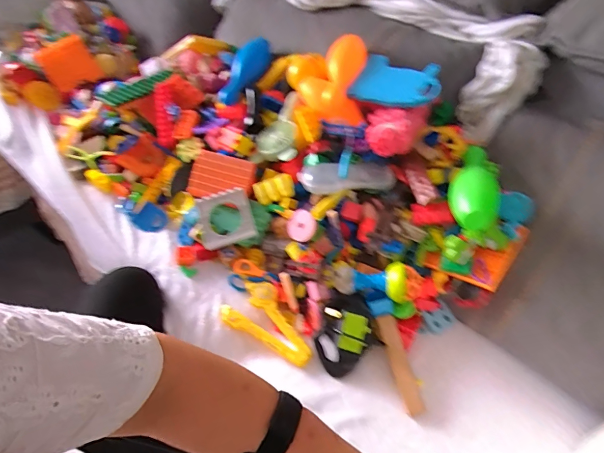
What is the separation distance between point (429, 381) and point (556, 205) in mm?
344

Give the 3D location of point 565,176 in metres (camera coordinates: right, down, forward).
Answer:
(0.429, -0.081, 0.632)

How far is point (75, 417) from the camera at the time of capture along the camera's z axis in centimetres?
23.2

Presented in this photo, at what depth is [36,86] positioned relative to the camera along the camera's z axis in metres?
1.04

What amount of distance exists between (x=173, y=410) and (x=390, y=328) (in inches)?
16.77

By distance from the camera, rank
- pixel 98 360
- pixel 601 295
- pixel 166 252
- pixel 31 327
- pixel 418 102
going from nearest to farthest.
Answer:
pixel 31 327 < pixel 98 360 < pixel 601 295 < pixel 418 102 < pixel 166 252

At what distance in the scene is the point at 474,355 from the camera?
0.65 metres

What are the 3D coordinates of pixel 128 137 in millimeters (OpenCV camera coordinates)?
(-385, -198, 858)

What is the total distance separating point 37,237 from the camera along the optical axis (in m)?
1.18

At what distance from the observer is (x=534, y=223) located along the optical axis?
624 mm

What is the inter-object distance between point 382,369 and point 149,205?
563 mm

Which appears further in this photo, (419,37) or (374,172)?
(419,37)

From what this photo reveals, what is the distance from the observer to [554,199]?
24.40 inches

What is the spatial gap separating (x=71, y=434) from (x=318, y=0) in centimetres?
89.7

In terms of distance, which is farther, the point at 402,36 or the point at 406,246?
the point at 402,36

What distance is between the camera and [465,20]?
74.0 cm

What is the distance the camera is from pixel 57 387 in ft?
0.73

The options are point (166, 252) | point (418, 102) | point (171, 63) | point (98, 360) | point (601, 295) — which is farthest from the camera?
point (171, 63)

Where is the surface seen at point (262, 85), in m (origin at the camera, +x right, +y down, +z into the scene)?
(-0.088, -0.308, 0.848)

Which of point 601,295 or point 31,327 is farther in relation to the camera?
point 601,295

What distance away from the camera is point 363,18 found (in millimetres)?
856

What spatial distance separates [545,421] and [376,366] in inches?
10.25

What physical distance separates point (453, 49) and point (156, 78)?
678 mm
